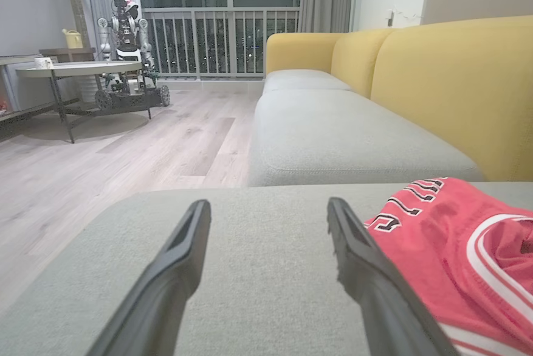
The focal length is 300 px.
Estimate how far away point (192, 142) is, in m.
1.95
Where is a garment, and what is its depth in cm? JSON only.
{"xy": [522, 280], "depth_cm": 23.0}
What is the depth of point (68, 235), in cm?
102.9
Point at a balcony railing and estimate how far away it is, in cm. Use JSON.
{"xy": [208, 40], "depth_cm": 383.4}
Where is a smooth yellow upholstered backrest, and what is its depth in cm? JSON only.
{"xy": [530, 87], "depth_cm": 62.8}
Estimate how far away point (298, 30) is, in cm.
361.8
